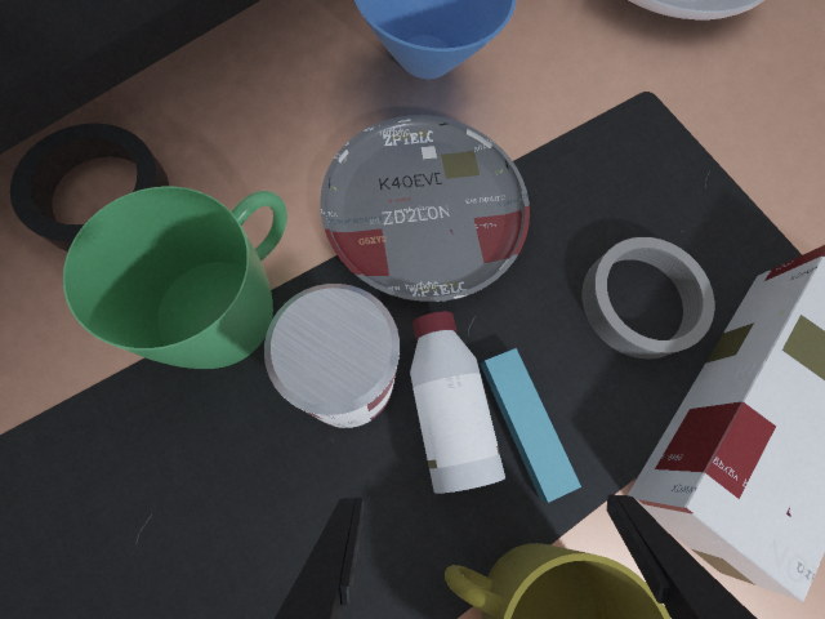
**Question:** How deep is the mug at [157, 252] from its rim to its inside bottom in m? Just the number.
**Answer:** 0.09

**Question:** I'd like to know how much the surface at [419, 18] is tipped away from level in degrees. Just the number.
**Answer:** 57

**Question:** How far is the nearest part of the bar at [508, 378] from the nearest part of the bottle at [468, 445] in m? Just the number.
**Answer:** 0.01

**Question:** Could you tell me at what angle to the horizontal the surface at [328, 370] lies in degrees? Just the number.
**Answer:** 0

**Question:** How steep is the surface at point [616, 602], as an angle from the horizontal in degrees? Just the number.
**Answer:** 84

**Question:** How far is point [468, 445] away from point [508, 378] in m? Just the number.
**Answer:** 0.07

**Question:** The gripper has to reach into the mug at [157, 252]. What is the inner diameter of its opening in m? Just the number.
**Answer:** 0.10

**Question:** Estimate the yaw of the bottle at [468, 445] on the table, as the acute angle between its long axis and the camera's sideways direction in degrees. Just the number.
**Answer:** 79

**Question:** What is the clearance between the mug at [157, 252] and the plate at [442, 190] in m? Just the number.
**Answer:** 0.03

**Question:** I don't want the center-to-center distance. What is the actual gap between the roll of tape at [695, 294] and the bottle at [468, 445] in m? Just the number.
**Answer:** 0.11

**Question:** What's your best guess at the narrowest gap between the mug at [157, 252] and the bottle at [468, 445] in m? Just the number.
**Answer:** 0.10

